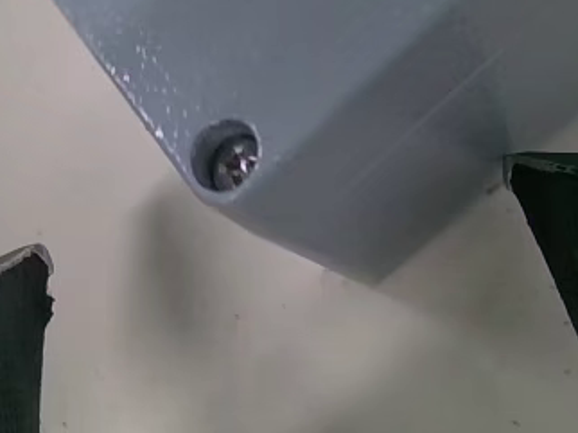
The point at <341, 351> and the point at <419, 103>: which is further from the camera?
point at <341, 351>
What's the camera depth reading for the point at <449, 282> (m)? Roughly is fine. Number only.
0.11
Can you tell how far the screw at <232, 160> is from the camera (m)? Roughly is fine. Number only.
0.07
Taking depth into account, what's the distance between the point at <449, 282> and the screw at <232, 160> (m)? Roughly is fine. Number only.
0.06
